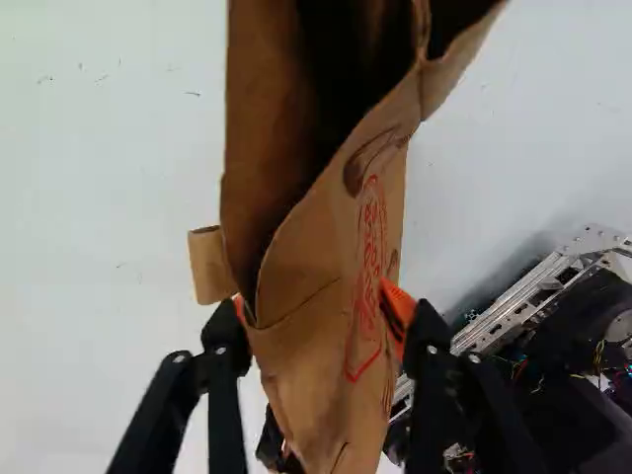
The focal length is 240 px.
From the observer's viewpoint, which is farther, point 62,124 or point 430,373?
point 62,124

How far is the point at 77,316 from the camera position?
0.41m

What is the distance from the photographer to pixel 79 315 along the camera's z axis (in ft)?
1.35

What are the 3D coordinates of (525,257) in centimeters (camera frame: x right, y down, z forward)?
(37.5, 2.0, 43.1)

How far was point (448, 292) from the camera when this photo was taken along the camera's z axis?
1.476ft

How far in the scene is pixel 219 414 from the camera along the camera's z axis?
9.2 centimetres

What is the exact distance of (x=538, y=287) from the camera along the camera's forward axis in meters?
0.36

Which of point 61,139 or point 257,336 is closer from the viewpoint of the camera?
point 257,336

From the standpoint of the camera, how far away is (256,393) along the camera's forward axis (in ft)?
1.68

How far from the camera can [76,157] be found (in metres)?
0.32

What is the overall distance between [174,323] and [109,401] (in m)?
0.27

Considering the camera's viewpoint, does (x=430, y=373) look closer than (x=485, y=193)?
Yes

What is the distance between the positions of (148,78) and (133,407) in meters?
0.63

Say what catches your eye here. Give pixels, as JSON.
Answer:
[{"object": "bag", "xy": [321, 297]}]

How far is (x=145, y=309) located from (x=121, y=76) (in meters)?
0.36

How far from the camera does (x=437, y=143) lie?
13.77 inches

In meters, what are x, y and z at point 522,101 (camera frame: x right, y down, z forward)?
(0.292, -0.213, 0.336)

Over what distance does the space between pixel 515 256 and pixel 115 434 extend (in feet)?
3.10
